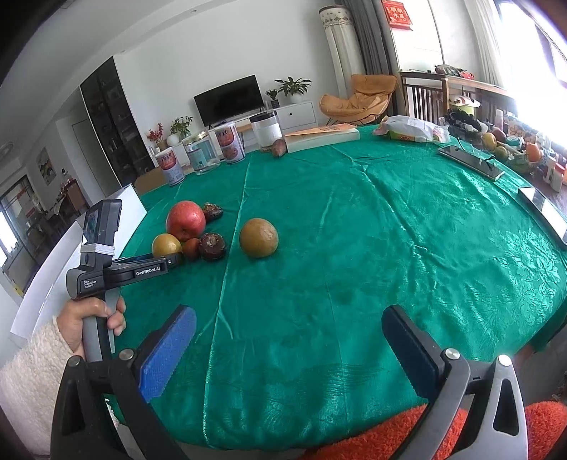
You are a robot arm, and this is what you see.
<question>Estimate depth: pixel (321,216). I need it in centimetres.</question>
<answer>31.2 cm</answer>
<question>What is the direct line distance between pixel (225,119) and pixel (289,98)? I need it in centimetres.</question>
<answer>89.9 cm</answer>
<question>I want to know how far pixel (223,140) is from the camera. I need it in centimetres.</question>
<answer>58.4 cm</answer>
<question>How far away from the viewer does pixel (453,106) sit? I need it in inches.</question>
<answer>48.1 in</answer>
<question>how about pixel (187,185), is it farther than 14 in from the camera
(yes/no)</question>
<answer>yes</answer>
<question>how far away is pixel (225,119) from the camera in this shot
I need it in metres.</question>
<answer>2.665 m</answer>
